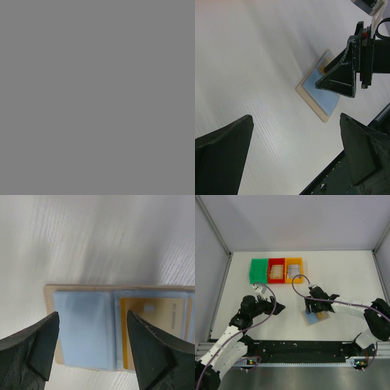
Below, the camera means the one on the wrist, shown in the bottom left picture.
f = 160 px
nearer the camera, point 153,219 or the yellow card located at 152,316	Point 153,219
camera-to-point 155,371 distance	81 mm
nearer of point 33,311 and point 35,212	Point 35,212
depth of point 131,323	130 mm
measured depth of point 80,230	144 mm
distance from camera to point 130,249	140 mm
